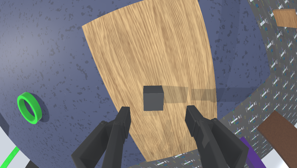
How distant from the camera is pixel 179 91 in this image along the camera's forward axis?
9.31 inches

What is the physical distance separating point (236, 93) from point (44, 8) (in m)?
0.473

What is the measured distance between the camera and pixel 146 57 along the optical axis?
0.212 m

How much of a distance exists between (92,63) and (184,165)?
2298mm

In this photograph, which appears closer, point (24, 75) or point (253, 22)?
point (253, 22)

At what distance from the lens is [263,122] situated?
1552 millimetres

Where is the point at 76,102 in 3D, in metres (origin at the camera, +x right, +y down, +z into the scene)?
(-0.160, 0.041, 0.242)

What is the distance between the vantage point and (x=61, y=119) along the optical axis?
0.853 ft

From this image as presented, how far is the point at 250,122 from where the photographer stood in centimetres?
152.9

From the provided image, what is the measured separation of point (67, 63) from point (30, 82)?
0.498ft

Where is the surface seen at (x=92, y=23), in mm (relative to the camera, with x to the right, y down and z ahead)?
(-99, -106, 186)

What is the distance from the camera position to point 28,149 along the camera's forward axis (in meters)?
0.341

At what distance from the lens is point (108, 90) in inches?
9.17

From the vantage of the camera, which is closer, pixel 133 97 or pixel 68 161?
pixel 133 97

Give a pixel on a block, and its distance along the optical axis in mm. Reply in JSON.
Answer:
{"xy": [153, 98], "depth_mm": 202}

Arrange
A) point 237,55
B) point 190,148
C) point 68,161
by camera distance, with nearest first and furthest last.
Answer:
point 237,55, point 190,148, point 68,161

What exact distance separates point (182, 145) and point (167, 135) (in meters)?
0.062

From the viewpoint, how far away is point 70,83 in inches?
8.90
